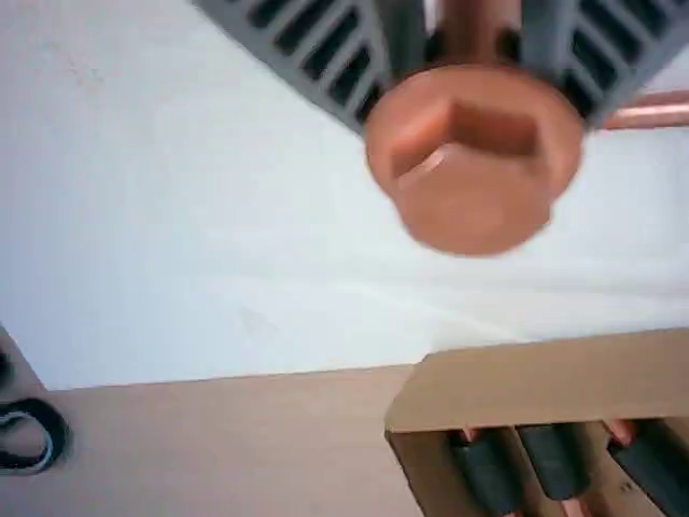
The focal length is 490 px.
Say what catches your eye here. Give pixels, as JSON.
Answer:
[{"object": "box", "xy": [516, 389]}]

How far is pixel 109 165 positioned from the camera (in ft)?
0.697

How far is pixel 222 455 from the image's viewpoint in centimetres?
23.5

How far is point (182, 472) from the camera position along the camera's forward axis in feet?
0.779

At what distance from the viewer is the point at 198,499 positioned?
0.238 m

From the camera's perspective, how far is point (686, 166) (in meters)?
0.166

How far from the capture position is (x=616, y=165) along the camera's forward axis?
17.1 cm

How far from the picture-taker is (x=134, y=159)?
210 millimetres
